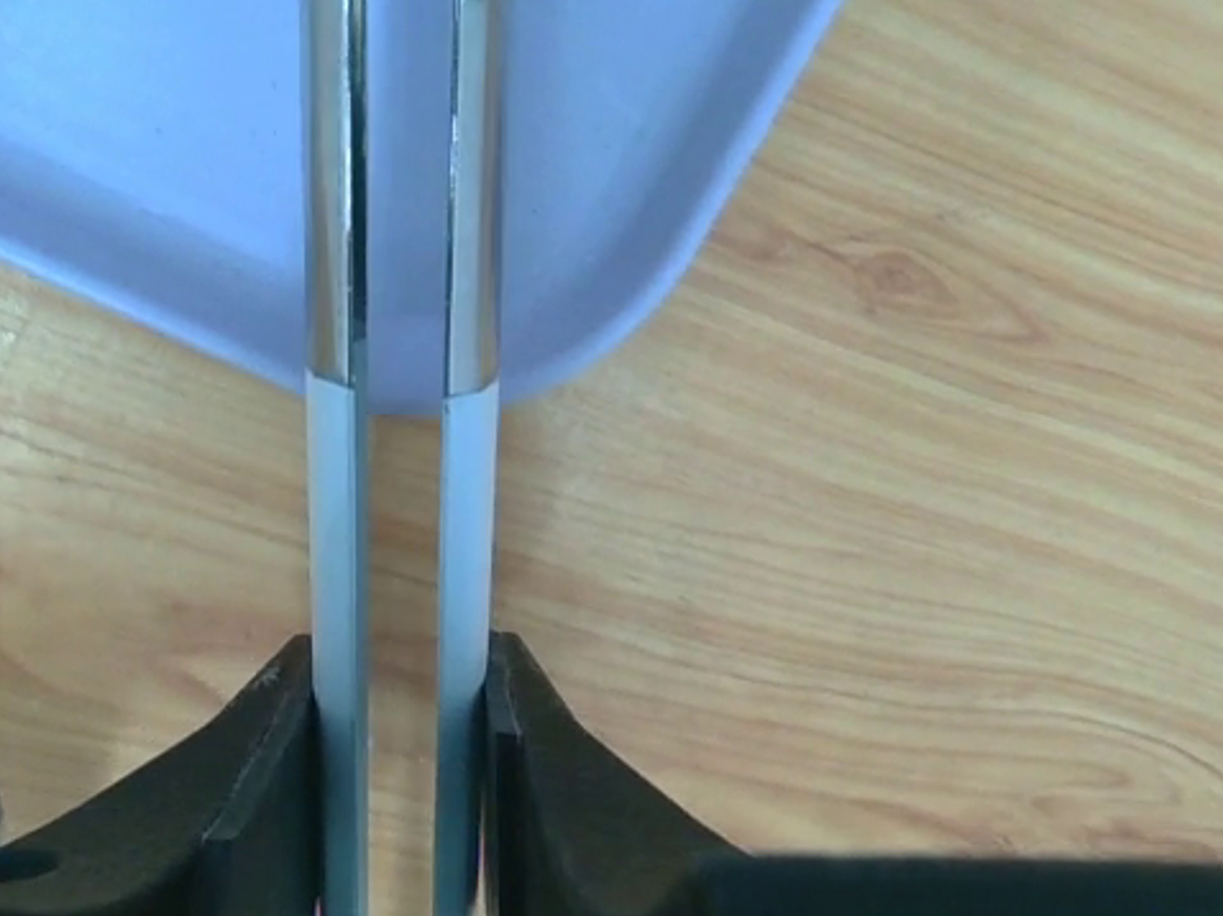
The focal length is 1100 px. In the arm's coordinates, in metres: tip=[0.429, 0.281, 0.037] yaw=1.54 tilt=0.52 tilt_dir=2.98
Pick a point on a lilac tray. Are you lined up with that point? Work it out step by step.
Lilac tray: pixel (11, 67)
Going straight down, the gripper lands at: (404, 627)
Error right in the image ≈ -0.043 m
Error up in the image ≈ 0.074 m
Image right, in the arm's axes = (cos(yaw), sin(yaw)) = (cos(1.54), sin(1.54)) = (0.031, 1.000)
Image up, in the arm's axes = (-sin(yaw), cos(yaw)) = (-1.000, 0.031)
Move = error right × image right + error up × image up = -0.043 × (0.031, 1.000) + 0.074 × (-1.000, 0.031) = (-0.075, -0.041) m
Goal = tip + move = (0.429, 0.281) + (-0.075, -0.041) = (0.354, 0.240) m
Length of the move = √((-0.075)² + (-0.041)²) = 0.085 m
Lined up (within 0.02 m)? 0.085 ≥ 0.02, so no
